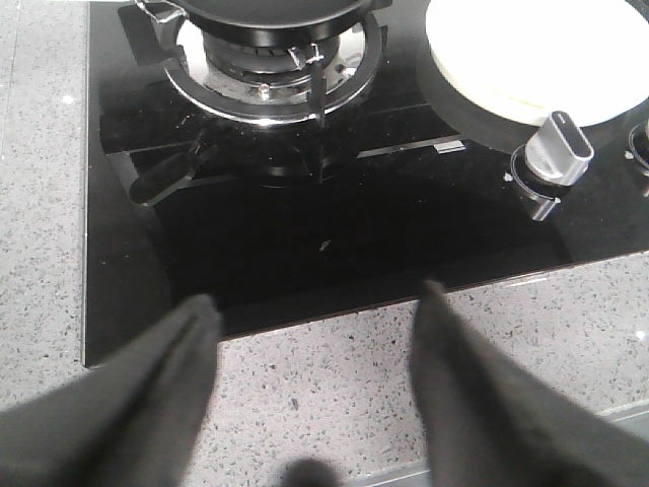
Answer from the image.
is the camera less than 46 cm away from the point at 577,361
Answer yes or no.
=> Yes.
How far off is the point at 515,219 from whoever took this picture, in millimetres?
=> It's about 332 mm away.
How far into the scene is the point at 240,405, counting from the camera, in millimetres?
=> 269 mm from the camera.
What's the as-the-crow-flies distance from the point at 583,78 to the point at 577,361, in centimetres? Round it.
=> Close to 23 cm.
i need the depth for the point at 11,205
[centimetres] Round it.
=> That's 33 cm.
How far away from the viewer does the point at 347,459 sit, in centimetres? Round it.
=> 26 cm, roughly.
